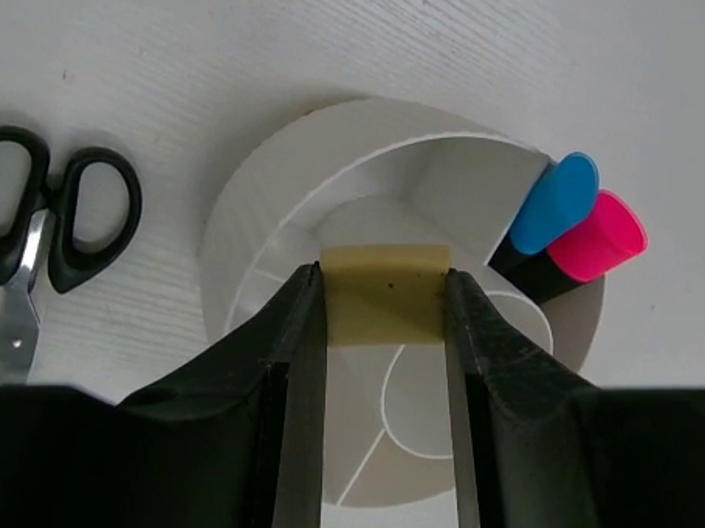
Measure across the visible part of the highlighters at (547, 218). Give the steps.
Physical size ≈ 1.6 cm
Edge pixels: (527, 198), (562, 233)
Size in the image = √((562 − 527)² + (233 − 198)²) = 49 px
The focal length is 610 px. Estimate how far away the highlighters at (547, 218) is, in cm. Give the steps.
Depth = focal length × physical size / size in the image = 610 × 1.6 / 49 = 19.9 cm
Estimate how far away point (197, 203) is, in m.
0.256
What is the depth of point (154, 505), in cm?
3.1
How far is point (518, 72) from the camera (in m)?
0.298
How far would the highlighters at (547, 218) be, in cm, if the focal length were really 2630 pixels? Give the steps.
Depth = focal length × physical size / size in the image = 2630 × 1.6 / 49 = 85.9 cm
